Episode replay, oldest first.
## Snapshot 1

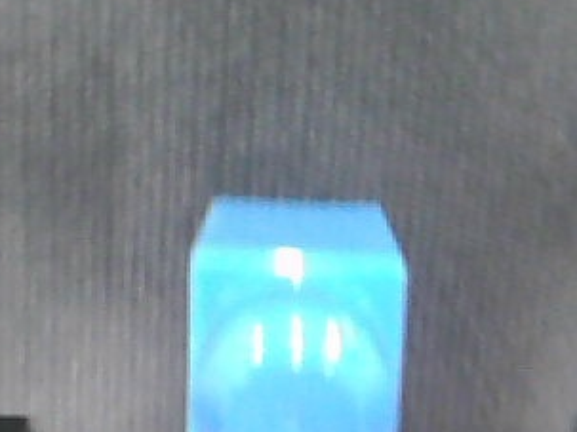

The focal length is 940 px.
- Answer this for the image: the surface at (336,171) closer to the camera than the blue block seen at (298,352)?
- no
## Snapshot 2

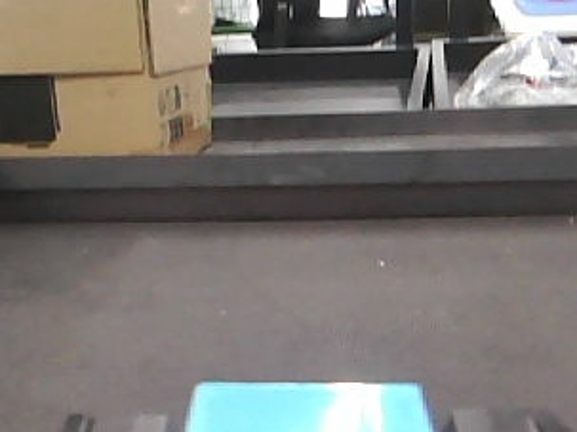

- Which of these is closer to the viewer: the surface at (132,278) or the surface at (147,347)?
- the surface at (147,347)
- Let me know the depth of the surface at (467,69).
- ~178.3cm
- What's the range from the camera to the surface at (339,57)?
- ~181.9cm
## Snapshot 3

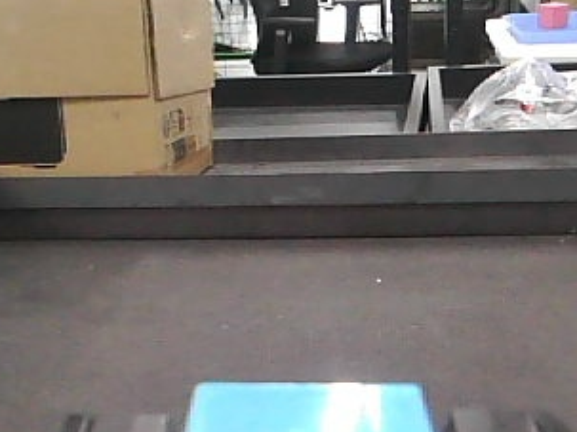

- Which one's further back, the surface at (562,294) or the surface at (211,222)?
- the surface at (211,222)
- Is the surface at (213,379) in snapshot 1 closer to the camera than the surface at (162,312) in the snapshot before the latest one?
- yes
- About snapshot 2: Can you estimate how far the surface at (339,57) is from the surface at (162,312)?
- ~108.6cm
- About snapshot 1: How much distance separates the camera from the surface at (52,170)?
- ~16.0cm
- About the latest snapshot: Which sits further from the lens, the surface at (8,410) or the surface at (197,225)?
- the surface at (197,225)
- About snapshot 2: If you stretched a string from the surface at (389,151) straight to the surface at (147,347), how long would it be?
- ~33.1cm
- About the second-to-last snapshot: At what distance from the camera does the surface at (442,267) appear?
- ~86.5cm
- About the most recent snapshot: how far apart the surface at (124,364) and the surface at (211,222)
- ~27.6cm
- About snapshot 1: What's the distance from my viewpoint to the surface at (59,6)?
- ~15.4cm
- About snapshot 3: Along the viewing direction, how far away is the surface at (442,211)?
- ~99.4cm
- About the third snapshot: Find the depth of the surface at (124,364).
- ~79.5cm
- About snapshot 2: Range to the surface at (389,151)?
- ~95.2cm
